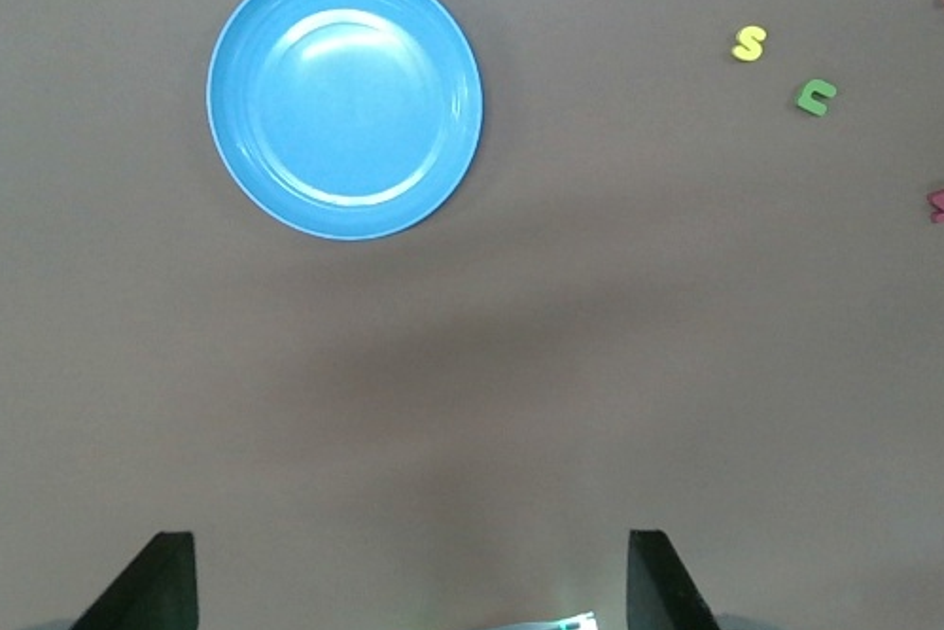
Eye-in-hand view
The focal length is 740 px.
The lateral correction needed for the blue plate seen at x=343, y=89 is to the left.
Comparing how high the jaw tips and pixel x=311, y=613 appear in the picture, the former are higher.
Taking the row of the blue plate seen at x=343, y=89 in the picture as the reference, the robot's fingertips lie below it.
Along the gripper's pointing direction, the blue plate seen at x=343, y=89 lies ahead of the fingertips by 15 inches.
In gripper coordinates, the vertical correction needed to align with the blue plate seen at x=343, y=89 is 6 inches up.
